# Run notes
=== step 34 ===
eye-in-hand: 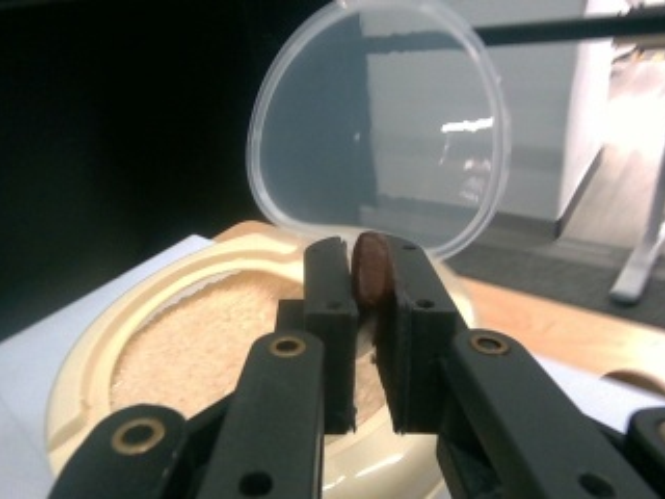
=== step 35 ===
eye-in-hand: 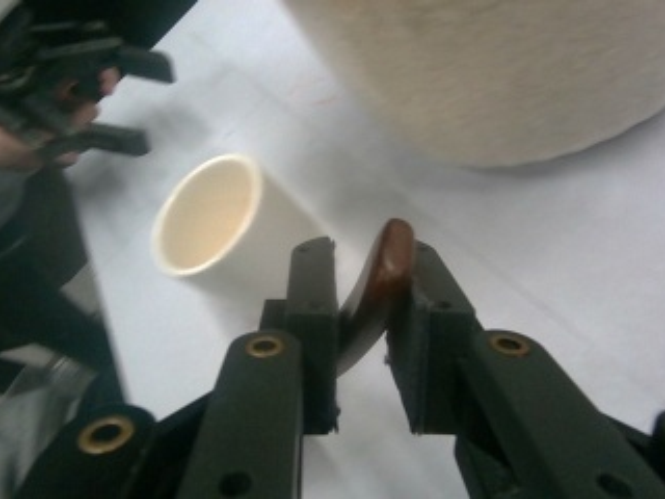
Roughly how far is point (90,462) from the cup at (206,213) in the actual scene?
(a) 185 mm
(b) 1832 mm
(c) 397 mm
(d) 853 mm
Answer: (a) 185 mm
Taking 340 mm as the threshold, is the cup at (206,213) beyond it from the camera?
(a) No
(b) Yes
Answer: (a) No
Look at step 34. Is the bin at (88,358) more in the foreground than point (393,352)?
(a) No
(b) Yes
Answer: (a) No
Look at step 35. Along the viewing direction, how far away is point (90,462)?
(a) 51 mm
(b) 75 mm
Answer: (a) 51 mm
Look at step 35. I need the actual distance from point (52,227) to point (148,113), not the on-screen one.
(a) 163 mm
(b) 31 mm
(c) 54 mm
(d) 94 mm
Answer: (a) 163 mm
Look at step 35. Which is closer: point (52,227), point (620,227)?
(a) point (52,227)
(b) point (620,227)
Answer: (b) point (620,227)
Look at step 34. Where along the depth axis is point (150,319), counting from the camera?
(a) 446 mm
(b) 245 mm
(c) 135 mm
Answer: (b) 245 mm
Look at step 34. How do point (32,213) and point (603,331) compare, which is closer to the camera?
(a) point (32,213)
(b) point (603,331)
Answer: (b) point (603,331)
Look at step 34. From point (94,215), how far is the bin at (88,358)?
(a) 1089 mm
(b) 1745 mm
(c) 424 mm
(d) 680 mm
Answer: (a) 1089 mm
